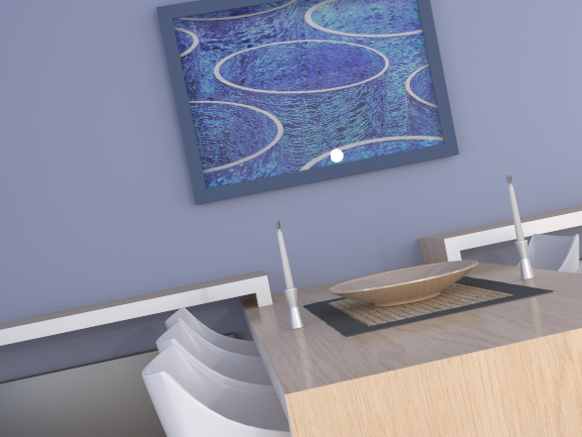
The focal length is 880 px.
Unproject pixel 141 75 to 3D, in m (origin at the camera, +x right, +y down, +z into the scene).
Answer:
(-0.68, -0.65, 4.04)

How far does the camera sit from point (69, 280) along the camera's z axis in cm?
401

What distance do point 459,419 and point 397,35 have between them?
2.64m

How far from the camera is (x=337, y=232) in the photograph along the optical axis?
412cm

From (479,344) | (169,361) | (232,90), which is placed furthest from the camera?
(232,90)

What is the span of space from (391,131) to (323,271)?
0.73 meters

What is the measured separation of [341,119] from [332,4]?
0.53 metres

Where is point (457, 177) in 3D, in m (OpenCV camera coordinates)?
(0.80, -0.19, 4.18)

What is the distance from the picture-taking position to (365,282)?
3036mm

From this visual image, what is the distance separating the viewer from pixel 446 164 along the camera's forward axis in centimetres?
418

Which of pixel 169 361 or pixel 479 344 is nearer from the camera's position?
pixel 479 344

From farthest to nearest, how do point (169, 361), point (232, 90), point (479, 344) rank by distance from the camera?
1. point (232, 90)
2. point (169, 361)
3. point (479, 344)

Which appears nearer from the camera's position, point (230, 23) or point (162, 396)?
point (162, 396)

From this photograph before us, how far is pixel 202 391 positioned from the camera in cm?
232

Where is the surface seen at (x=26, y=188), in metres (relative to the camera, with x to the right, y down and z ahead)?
(-1.18, -0.13, 3.99)

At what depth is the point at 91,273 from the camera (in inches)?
158

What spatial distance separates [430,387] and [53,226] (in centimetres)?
262

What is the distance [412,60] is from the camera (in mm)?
4095

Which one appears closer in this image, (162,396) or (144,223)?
(162,396)

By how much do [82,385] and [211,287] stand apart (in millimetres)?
816

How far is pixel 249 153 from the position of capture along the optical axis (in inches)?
158

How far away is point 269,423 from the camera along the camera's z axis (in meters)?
2.34

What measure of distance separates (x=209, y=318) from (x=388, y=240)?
91cm
